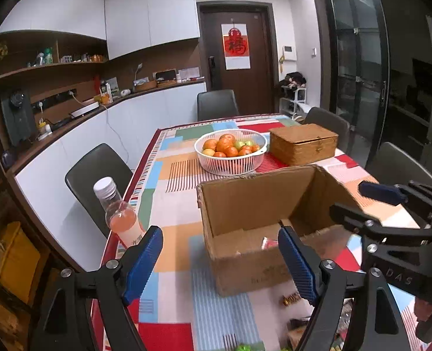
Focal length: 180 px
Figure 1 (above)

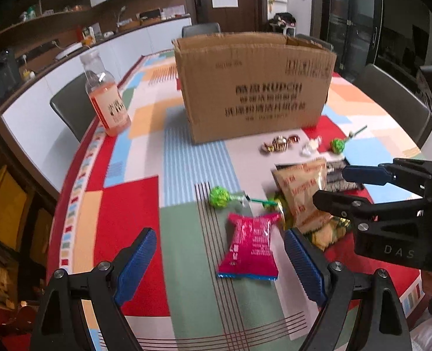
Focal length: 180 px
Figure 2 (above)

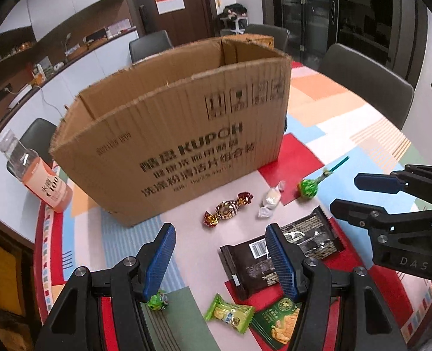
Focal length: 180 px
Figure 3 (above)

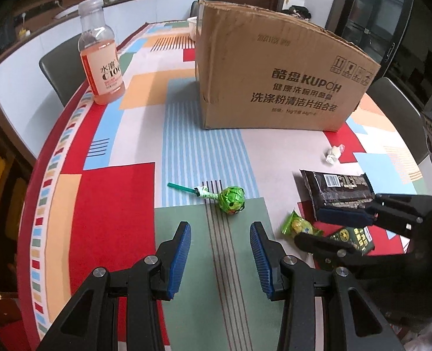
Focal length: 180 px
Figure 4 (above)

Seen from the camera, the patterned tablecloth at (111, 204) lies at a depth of 6.4 in.
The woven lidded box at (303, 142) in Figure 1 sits 21.3 in from the camera.
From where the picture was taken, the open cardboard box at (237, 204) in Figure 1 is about 13.1 in away.
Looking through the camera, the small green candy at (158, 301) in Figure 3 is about 5.5 in away.
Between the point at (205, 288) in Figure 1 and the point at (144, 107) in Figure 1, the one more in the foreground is the point at (205, 288) in Figure 1.
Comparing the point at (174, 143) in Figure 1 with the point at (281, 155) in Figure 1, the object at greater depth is the point at (174, 143) in Figure 1.
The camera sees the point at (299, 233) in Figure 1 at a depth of 13.5 in.
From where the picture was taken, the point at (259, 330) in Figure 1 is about 8.0 in away.
